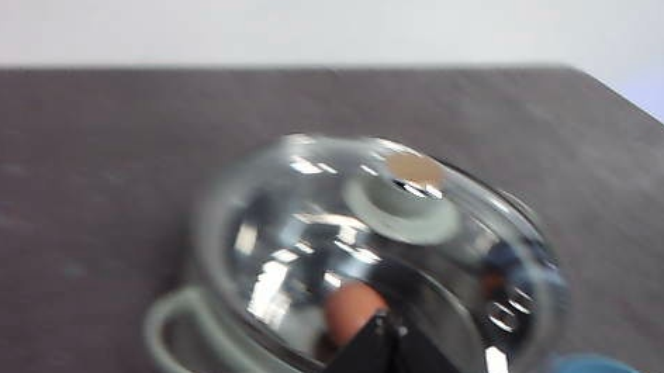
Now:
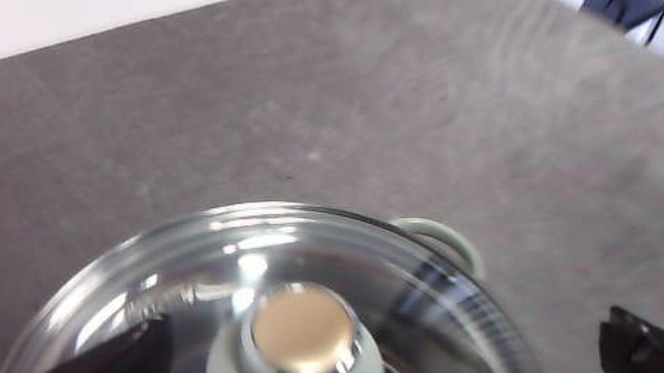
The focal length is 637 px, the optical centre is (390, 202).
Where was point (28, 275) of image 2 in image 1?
[207, 192]
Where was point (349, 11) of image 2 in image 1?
[473, 93]
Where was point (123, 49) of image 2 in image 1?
[298, 80]
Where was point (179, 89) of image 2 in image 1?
[333, 112]
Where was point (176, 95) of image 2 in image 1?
[330, 115]
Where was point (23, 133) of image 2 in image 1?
[220, 112]
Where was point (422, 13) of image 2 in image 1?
[534, 106]
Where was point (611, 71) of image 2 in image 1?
out of view
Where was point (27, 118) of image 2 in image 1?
[225, 105]
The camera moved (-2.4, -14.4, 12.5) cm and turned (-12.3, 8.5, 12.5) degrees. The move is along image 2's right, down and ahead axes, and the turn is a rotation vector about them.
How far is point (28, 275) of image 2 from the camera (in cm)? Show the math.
Match in image 1: (207, 192)
Lens distortion: small
Corrected for the turn = (207, 192) rotated by (12.3, -8.5, -12.5) degrees = (82, 103)
Parallax in y = 103 - 275 = -172 px
Pixels from centre = 103 - 202 = -99 px
Depth = (focal length * move down - pixels from centre * move ahead) / parallax = (637 * (-14.4) - (-99) * 12.5) / (-172) = (-9172.8 - (-1237.5)) / (-172) = -7935.3 / (-172) = 46.1 cm
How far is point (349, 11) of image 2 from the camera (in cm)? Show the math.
Match in image 1: (473, 93)
Lens distortion: small
Corrected for the turn = (473, 93) rotated by (12.3, -8.5, -12.5) degrees = (338, -60)
Parallax in y = -60 - 11 = -71 px
Pixels from centre = -60 - 202 = -262 px
Depth = (focal length * move down - pixels from centre * move ahead) / parallax = (637 * (-14.4) - (-262) * 12.5) / (-71) = (-9172.8 - (-3275)) / (-71) = -5897.8 / (-71) = 83.1 cm
